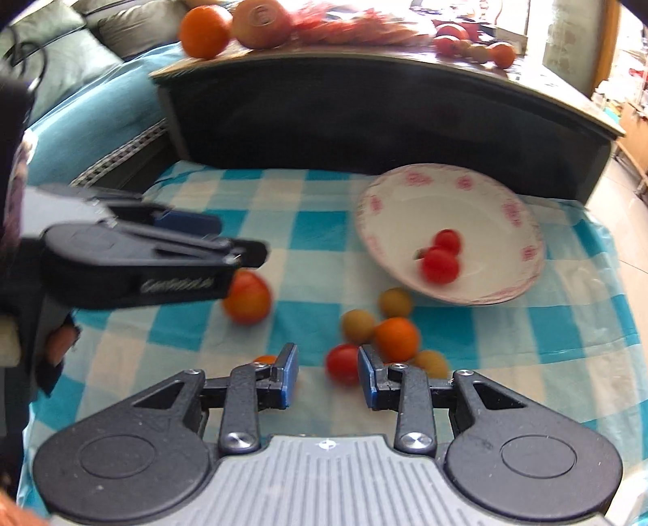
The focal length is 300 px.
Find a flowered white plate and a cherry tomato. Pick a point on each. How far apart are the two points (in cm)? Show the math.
Flowered white plate: at (412, 201), depth ≈ 30.2 cm
Cherry tomato: at (340, 362), depth ≈ 19.8 cm
Offset across the image ≈ 16.1 cm
Depth offset = 30.2 − 19.8 = 10.4 cm
Straight-line distance = √(offset across the image² + depth offset²) = √(16.1² + 10.4²) = 19.2 cm
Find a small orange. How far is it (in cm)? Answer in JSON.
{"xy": [397, 336], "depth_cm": 19.9}
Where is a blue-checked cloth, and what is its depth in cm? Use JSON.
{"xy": [563, 344], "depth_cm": 20.0}
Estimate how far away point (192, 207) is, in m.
0.33
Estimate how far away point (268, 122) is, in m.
0.34
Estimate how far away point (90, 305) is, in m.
0.08
